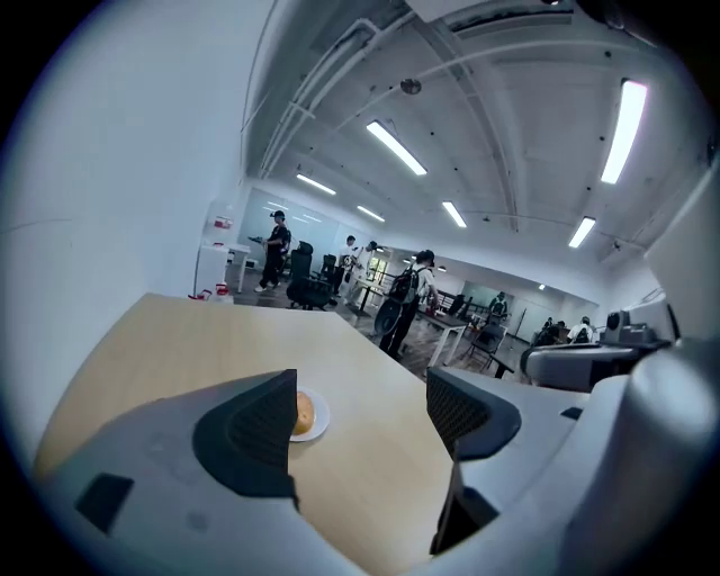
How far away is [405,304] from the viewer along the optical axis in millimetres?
1857

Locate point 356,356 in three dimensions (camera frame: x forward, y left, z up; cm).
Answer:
(65.4, 2.4, -27.2)

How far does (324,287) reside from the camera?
269.9 cm

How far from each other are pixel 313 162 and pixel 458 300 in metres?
5.46

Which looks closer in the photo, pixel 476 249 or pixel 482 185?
pixel 482 185

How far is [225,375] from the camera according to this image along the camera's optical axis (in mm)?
329

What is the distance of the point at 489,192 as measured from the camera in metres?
2.88

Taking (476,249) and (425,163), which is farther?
(476,249)

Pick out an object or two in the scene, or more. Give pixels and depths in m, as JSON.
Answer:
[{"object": "plate", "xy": [320, 419], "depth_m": 0.307}]

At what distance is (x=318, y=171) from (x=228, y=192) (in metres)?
3.15

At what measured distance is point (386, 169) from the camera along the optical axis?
3654 millimetres

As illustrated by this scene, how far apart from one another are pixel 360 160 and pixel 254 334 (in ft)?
14.72

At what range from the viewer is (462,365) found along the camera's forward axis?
8.154 ft

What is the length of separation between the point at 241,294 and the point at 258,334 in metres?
2.52

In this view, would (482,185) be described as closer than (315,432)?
No

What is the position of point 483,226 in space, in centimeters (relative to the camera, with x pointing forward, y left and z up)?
(409.3, -344.5, 175.7)

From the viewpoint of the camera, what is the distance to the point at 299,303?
2183 mm

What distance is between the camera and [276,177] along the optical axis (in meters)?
4.06
